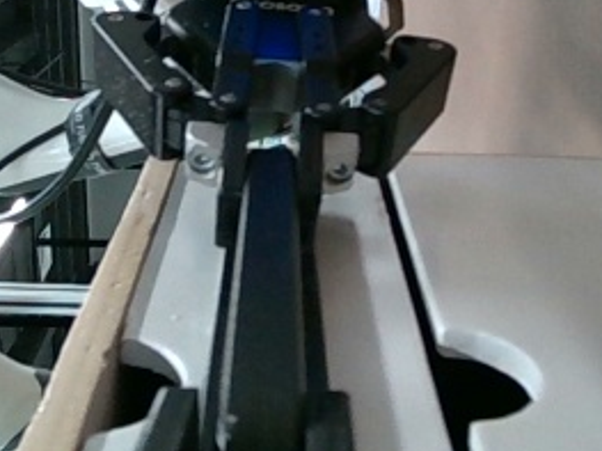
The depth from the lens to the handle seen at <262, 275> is 18 cm.
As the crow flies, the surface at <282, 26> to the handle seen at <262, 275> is 12 cm.
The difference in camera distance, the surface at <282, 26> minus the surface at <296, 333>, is 12 cm.
